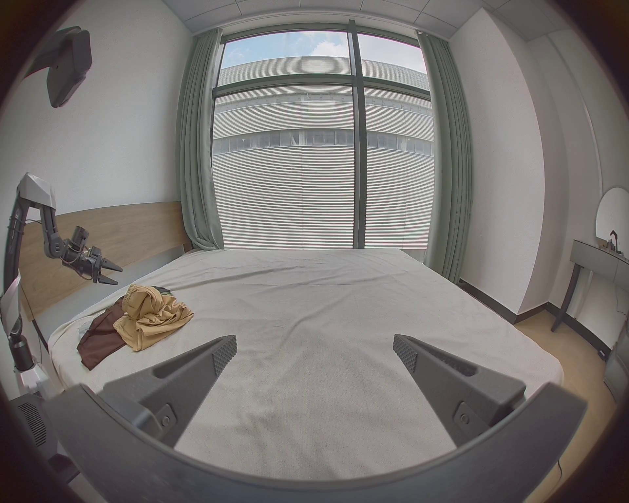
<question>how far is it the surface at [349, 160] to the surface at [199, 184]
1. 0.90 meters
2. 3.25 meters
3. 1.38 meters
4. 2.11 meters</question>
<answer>3. 1.38 meters</answer>
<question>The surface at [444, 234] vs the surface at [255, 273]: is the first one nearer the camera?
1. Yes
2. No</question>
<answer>2. No</answer>
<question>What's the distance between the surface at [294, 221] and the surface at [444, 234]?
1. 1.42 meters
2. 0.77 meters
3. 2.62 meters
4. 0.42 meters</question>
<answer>1. 1.42 meters</answer>
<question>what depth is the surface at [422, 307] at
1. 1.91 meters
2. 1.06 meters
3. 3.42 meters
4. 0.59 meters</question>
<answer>4. 0.59 meters</answer>
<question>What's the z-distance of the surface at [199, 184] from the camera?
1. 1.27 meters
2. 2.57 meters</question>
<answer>1. 1.27 meters</answer>
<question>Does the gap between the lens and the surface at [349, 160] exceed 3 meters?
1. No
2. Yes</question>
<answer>1. No</answer>
